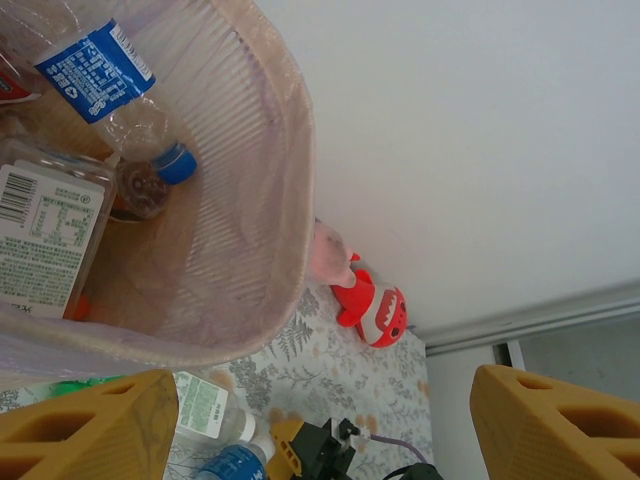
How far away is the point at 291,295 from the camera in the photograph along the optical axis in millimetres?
193

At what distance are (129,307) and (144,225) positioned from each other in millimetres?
75

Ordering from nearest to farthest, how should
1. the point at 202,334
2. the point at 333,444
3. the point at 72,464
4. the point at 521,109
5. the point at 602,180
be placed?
the point at 72,464
the point at 202,334
the point at 333,444
the point at 521,109
the point at 602,180

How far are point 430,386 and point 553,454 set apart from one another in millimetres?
1098

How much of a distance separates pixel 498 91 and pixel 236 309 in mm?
514

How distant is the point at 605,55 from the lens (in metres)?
0.50

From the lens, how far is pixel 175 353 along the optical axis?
129 millimetres

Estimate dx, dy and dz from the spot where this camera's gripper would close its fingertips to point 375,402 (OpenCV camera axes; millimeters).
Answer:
(115, 282, 672)

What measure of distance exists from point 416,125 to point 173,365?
55.2 cm

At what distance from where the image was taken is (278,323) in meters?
0.18

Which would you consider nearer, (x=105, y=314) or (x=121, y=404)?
(x=121, y=404)

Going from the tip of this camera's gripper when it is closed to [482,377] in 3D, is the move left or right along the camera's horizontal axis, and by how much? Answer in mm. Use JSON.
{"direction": "right", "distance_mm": 36}

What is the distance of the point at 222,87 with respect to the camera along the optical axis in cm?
29.2

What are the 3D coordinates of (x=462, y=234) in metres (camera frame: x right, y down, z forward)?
(0.289, -0.011, 0.773)

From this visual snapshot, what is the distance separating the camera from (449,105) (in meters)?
0.57

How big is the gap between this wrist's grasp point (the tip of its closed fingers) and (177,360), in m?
0.06

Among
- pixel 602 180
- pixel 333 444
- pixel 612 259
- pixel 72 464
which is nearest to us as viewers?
pixel 72 464

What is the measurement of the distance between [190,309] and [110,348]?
12.1 centimetres

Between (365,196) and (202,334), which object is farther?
(365,196)

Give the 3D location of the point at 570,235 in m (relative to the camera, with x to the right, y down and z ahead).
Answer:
(0.492, -0.009, 0.754)

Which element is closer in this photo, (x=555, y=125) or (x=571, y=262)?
(x=555, y=125)

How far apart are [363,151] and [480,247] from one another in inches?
13.42

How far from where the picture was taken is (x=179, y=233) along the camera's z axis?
0.30m

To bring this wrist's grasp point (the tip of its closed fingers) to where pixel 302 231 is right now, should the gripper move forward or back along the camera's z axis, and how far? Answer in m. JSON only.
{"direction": "forward", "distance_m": 0.127}

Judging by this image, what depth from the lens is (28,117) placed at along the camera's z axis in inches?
10.29

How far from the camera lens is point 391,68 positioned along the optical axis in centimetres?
53.4

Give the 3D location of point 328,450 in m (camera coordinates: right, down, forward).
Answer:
(0.016, 0.256, 0.476)
